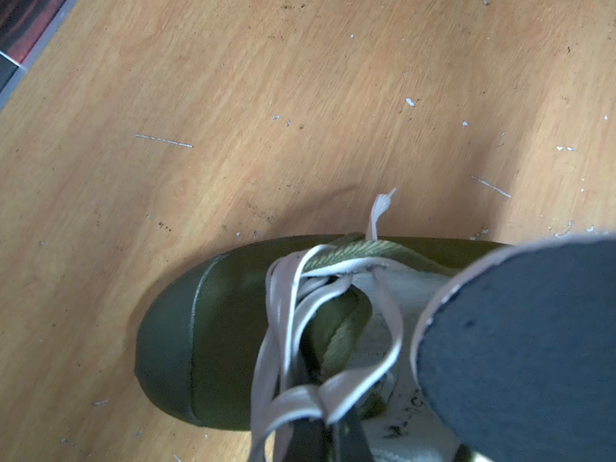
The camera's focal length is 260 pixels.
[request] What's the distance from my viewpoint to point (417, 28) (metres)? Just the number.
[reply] 0.209
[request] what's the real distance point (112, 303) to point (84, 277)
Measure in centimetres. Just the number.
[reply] 2.8
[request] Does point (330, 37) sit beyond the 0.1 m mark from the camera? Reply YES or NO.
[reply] YES
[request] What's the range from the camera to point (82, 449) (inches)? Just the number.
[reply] 6.9
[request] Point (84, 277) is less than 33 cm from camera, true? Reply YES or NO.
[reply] YES
